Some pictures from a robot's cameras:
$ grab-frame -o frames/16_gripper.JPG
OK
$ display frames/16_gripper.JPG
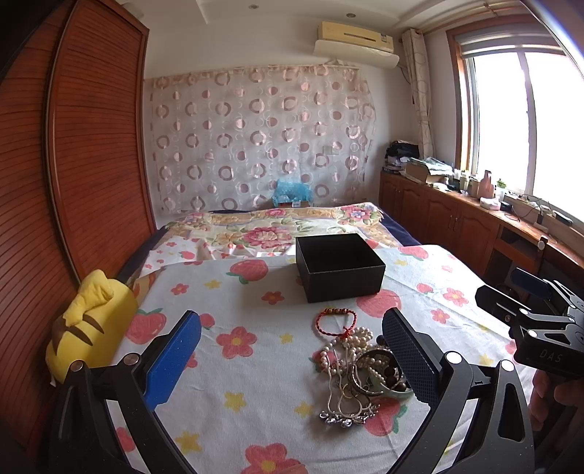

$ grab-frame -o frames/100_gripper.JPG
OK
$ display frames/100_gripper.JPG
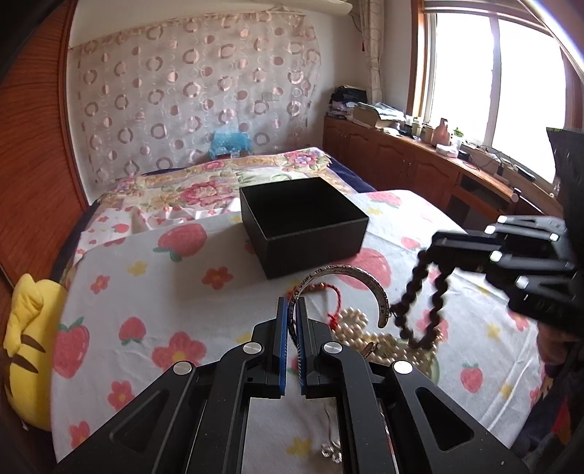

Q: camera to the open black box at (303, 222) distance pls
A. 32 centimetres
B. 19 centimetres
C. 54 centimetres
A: A.
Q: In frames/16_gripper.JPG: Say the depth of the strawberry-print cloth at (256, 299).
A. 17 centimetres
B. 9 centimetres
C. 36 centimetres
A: C.
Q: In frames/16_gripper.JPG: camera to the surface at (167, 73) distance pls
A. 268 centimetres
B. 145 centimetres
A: B.
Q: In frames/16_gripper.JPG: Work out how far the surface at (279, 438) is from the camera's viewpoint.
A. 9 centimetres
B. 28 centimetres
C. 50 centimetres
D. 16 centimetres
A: D.
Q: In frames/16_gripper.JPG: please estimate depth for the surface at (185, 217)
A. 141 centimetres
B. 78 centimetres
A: A.
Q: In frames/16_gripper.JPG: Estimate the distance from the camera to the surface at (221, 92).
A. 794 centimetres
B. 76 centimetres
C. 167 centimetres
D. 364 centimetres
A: C.
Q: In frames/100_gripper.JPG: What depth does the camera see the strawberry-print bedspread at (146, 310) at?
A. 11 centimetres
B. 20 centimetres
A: B.
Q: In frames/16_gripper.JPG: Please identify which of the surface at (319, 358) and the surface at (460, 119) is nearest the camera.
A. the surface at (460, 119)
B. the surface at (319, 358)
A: B.
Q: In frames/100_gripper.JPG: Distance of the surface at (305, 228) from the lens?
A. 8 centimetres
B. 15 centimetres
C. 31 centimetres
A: C.
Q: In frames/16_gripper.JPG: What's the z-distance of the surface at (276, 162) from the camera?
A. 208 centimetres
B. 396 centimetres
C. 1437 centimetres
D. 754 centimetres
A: A.
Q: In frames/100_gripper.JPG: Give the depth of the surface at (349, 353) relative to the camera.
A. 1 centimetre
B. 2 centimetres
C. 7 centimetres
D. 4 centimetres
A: C.
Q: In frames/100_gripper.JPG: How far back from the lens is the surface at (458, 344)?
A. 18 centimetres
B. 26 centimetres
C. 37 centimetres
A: A.
